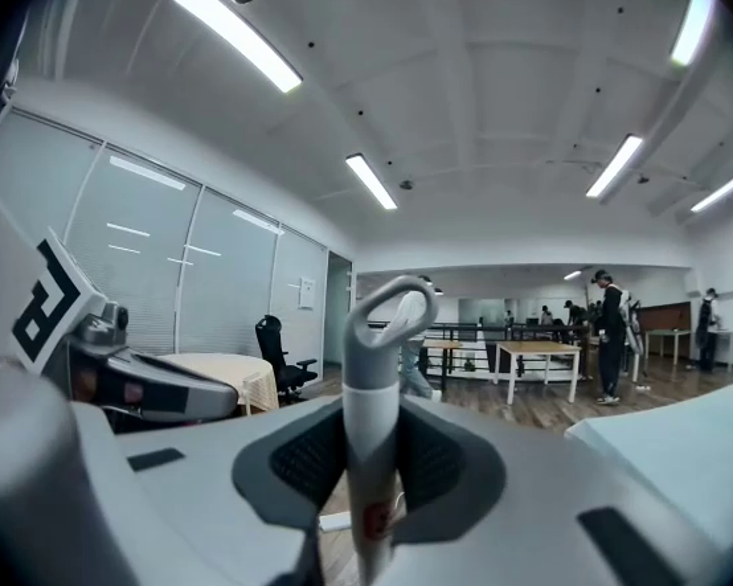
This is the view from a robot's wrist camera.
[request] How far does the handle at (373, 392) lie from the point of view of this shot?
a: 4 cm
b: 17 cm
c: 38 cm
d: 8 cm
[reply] d
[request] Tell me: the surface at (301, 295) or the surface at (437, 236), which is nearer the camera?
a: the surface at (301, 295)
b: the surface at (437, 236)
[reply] a
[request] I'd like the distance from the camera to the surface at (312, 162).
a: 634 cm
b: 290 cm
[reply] b
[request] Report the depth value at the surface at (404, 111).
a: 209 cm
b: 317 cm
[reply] a
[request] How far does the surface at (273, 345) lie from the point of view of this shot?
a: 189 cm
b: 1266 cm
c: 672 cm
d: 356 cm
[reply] a
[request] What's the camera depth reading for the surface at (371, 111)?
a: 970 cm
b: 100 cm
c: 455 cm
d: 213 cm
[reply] d
